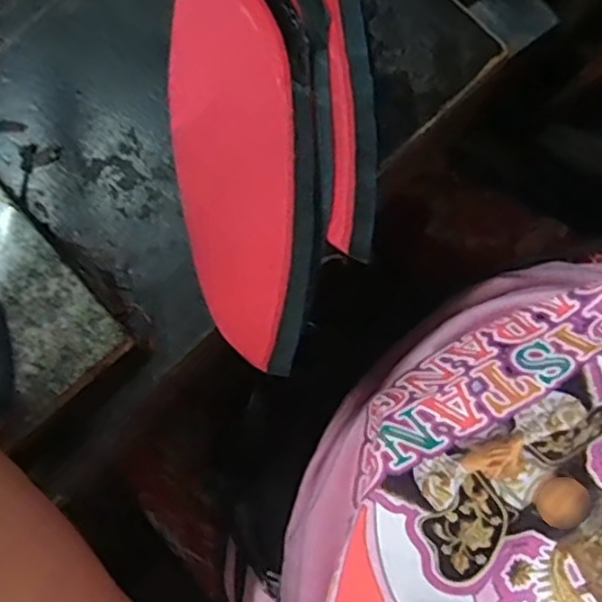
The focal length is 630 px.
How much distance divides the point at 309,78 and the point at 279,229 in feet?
0.264

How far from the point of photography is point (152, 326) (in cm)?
30.4

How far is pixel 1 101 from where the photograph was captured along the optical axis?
0.326m

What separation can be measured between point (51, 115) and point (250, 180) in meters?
0.115

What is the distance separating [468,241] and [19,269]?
36.4cm

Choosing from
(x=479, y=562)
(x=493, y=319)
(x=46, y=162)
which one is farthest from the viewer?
(x=493, y=319)

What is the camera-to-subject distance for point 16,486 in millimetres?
241

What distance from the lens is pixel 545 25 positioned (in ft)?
2.607

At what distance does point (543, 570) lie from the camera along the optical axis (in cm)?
23.3

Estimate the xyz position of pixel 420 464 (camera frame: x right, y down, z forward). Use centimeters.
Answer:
(5.5, 7.5, 29.6)

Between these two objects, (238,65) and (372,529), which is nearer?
(372,529)

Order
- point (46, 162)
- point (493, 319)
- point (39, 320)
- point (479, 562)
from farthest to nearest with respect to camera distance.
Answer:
point (493, 319)
point (46, 162)
point (39, 320)
point (479, 562)

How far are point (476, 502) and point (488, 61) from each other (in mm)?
218

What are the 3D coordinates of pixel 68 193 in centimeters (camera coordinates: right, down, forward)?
(-11.8, -5.5, 31.7)

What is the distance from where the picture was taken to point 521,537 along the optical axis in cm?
24.7

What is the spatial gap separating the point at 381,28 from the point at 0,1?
209mm

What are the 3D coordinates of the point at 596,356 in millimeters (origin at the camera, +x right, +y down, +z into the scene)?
(142, 26, 312)

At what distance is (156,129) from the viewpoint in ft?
1.056

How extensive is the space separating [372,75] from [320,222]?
3.32 inches

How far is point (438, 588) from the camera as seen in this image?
0.824ft

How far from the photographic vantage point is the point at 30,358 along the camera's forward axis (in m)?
0.283

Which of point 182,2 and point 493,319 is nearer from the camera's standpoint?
point 182,2

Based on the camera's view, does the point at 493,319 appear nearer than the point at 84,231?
No
